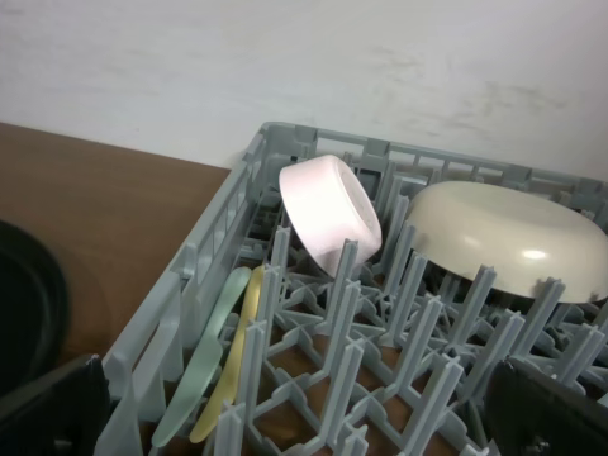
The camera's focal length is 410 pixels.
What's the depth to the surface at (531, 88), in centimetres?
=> 52.8 cm from the camera.
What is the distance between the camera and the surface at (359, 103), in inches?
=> I'd say 22.4 in.
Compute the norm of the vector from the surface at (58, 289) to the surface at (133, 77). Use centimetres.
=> About 38.5 cm, straight-line.
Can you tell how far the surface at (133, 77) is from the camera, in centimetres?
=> About 60.0 cm from the camera.
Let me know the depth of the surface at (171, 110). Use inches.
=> The surface at (171, 110) sits about 24.2 in away.
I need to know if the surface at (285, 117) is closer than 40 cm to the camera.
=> No
